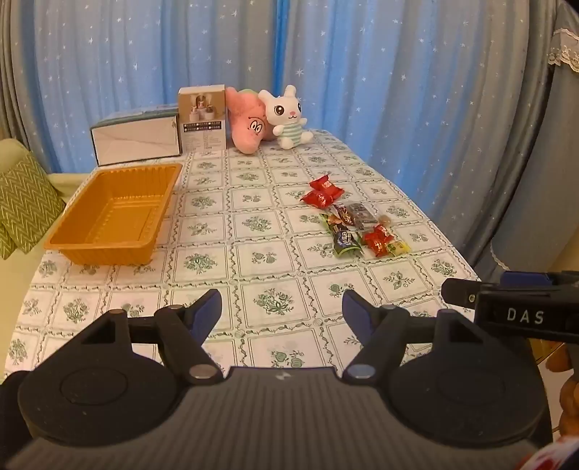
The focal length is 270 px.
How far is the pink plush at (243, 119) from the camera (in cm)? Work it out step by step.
Actual size ≈ 10.8 cm
Edges: (229, 123), (265, 113)
Size in pixels = sqrt((265 - 229)^2 + (123 - 113)^2) = 37 px
Distance = focal length * actual size / size in pixels = 270 * 10.8 / 37 = 78.8 cm
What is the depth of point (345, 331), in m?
0.325
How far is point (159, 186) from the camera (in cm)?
54.5
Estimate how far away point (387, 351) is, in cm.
6.7
